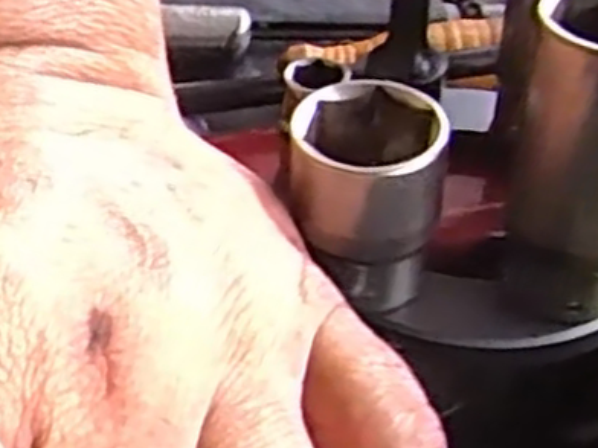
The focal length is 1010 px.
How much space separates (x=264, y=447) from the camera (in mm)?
141

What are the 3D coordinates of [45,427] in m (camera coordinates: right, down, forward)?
(-0.032, 0.026, 0.129)

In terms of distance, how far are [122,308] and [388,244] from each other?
64 mm

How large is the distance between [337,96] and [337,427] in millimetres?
71

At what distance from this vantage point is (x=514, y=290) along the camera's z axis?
0.201 meters

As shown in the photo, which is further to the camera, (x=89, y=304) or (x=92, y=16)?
(x=92, y=16)

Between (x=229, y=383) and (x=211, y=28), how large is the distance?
0.186 meters

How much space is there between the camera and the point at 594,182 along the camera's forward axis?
179mm

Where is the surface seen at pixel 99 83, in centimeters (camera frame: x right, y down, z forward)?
(-3.6, -2.5, 17.8)

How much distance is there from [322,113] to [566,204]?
4.8 cm

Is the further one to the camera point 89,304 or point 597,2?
point 597,2

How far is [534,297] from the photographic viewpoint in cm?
20.0

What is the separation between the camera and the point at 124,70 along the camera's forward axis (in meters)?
0.184

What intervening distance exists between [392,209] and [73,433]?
3.00 inches

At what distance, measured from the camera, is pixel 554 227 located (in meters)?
0.189

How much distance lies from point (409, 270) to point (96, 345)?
0.080m

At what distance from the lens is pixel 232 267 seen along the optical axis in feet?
0.517

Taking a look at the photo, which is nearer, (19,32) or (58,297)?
(58,297)

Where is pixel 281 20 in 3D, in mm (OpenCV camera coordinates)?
(-6, -66, 324)

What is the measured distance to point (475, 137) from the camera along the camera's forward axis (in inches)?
9.90

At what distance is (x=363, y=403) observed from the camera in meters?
0.153
